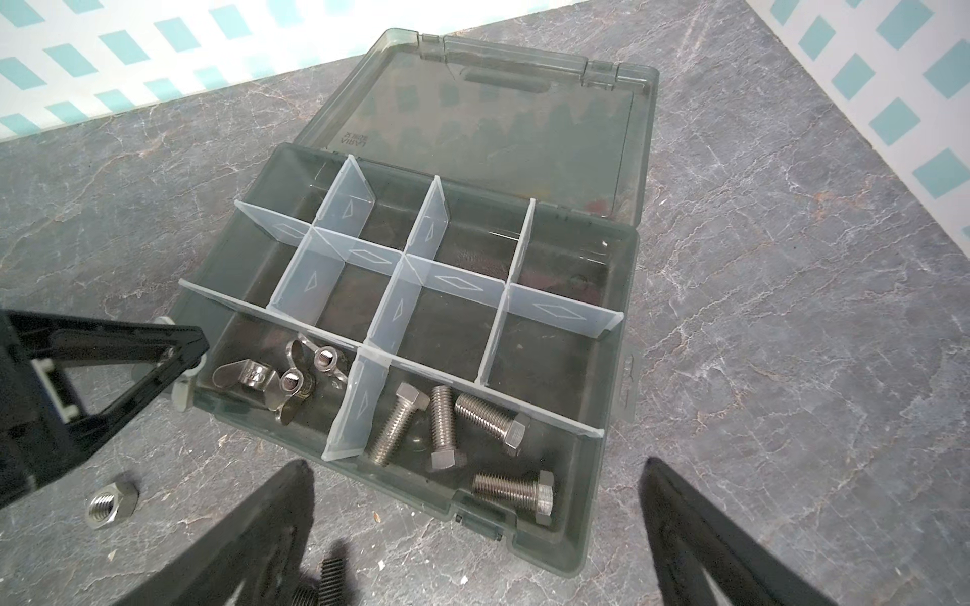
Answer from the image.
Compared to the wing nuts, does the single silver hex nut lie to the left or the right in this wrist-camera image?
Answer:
left
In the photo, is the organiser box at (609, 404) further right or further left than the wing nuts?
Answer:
right
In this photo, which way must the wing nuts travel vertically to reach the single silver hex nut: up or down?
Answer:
down
